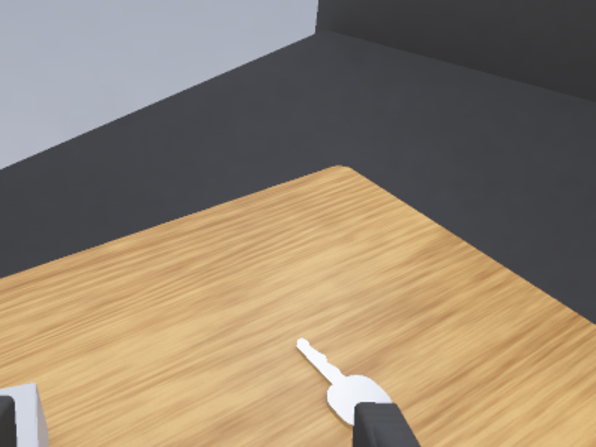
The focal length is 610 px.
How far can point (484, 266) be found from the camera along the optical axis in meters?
0.350

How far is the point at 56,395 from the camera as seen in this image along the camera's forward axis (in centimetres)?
24.6

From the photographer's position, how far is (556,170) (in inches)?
17.82

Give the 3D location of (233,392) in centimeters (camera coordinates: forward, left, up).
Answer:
(25.8, 2.8, -7.3)

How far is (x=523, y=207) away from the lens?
0.407 m

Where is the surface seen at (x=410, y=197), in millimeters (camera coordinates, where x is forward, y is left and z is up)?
(405, -72, 17)

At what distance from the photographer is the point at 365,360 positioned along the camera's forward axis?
11.08 inches

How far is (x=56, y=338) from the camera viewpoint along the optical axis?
10.70 inches

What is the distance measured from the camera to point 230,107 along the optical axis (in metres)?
0.497

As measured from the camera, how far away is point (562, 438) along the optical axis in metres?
0.258

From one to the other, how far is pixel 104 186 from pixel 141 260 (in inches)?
3.29

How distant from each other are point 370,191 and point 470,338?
0.441 ft
